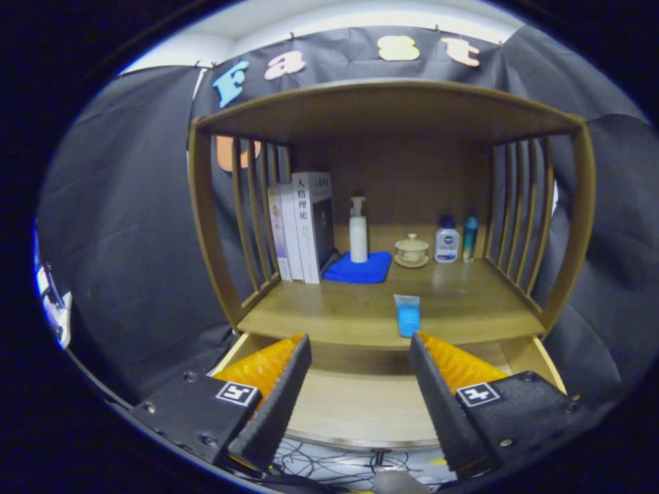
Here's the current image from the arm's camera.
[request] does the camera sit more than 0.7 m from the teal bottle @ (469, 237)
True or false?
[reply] false
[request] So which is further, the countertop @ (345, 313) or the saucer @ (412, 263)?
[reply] saucer
